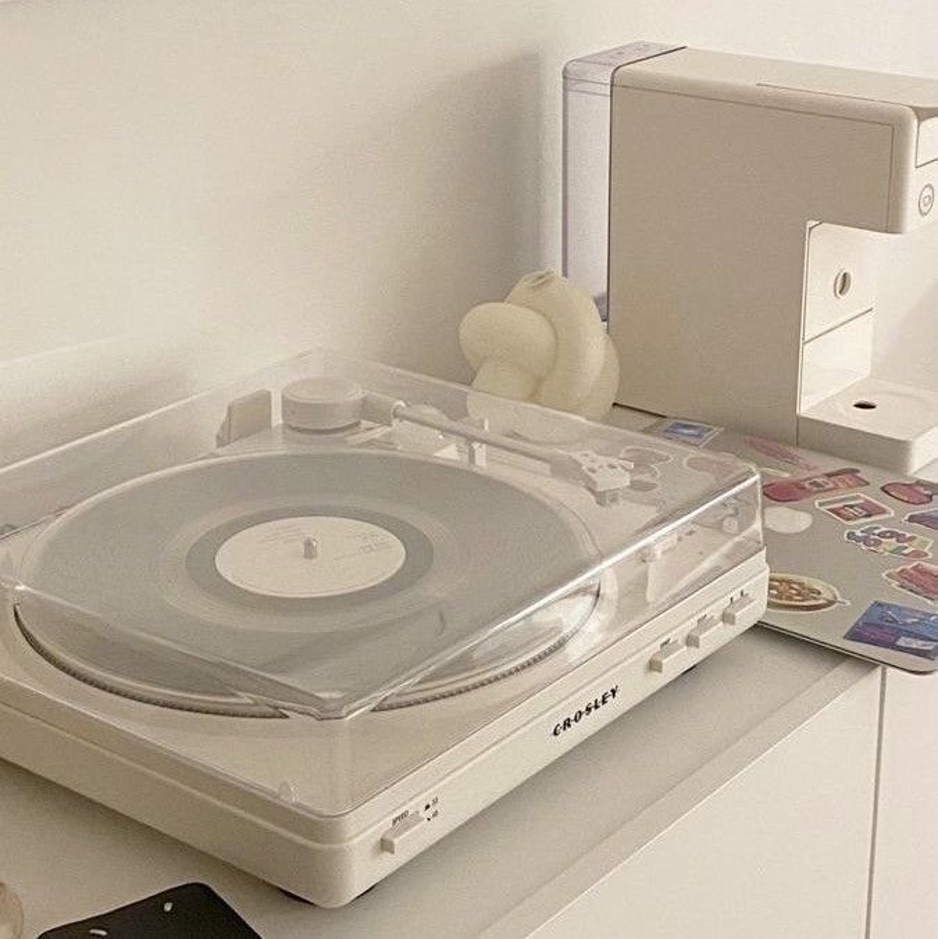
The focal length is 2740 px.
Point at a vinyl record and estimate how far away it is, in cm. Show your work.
Position in the image: (299, 578)
Edge pixels: (24, 603), (591, 553)
Size in pixels = √((591 - 24)² + (603 - 553)²) = 569 px
True size ≈ 29.2 cm
Distance = focal length · true size / size in pixels = 2740 · 29.2 / 569 = 140.6 cm
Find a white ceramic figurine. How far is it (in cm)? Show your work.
Position in the image: (544, 347)
Edge pixels: (469, 311), (617, 384)
Size in pixels = √((617 - 469)² + (384 - 311)²) = 165 px
True size ≈ 10.5 cm
Distance = focal length · true size / size in pixels = 2740 · 10.5 / 165 = 174.4 cm
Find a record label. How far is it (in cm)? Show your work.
Position in the image: (310, 557)
Edge pixels: (216, 560), (406, 553)
Size in pixels = √((406 - 216)² + (560 - 553)²) = 190 px
True size ≈ 9.9 cm
Distance = focal length · true size / size in pixels = 2740 · 9.9 / 190 = 142.8 cm
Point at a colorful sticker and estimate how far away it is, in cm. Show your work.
Position in the image: (813, 485)
Edge pixels: (763, 493), (862, 477)
Size in pixels = √((862 - 763)² + (493 - 477)²) = 100 px
True size ≈ 6.3 cm
Distance = focal length · true size / size in pixels = 2740 · 6.3 / 100 = 172.6 cm
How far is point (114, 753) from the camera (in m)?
1.348
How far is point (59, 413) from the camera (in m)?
1.628
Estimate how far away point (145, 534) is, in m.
1.454
